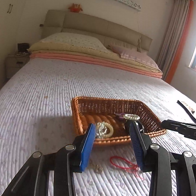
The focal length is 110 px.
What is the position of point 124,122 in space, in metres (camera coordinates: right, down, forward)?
(0.088, 0.082, 0.368)

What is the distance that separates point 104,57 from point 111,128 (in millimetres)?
1001

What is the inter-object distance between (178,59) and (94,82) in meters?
1.981

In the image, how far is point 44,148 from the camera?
24.1 cm

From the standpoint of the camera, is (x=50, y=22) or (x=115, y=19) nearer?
(x=50, y=22)

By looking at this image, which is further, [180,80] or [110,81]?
[180,80]

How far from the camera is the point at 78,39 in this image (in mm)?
1084

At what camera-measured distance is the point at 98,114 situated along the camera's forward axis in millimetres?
401

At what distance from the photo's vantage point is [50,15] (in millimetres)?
1209

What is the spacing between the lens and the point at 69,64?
0.950 meters

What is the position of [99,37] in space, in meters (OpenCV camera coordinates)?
(0.006, -0.913, 1.548)

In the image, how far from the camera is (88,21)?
1400mm

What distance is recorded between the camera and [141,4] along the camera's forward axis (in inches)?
57.93

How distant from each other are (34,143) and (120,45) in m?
1.828

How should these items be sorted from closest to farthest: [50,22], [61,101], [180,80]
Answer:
[61,101] < [50,22] < [180,80]

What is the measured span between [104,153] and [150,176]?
0.460 feet

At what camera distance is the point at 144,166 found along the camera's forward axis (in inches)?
2.48

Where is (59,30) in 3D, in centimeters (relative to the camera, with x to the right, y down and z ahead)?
(-59.0, -95.7, 134.3)

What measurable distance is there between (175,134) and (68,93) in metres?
0.522

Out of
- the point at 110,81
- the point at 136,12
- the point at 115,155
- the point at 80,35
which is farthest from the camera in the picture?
the point at 136,12

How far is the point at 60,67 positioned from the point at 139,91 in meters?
0.622

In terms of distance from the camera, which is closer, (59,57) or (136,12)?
(59,57)

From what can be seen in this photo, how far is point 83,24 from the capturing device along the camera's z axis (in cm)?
140.1
